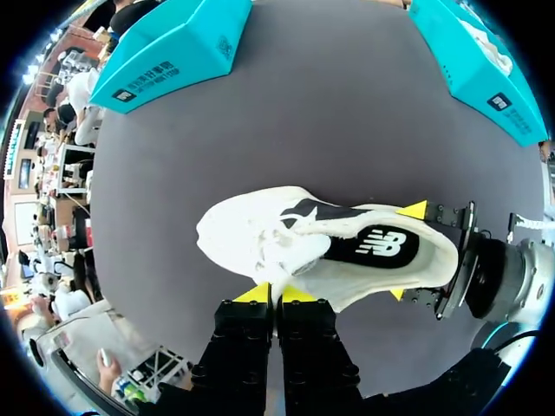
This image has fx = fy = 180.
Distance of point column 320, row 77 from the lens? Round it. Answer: About 22 centimeters.
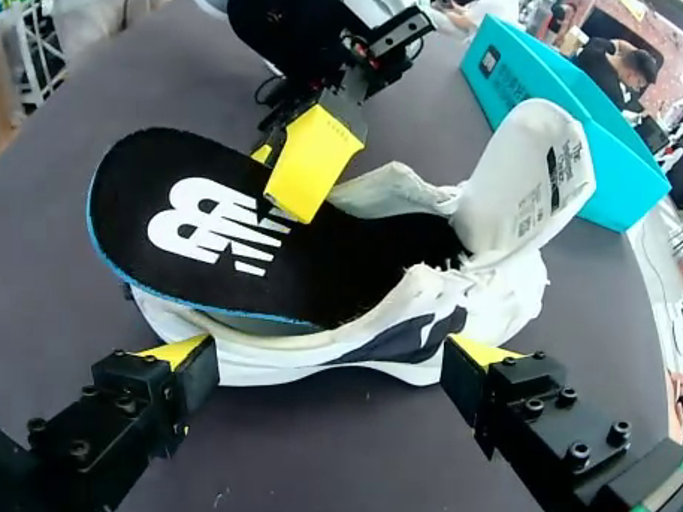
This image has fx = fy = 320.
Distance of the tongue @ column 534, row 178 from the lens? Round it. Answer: About 12 centimeters.
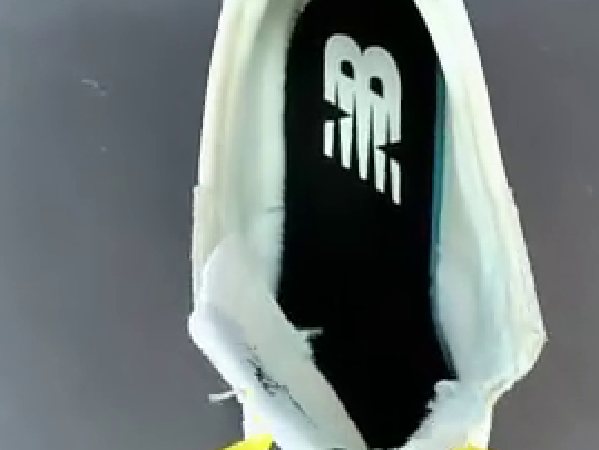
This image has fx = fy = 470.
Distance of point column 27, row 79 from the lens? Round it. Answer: About 22 centimeters.
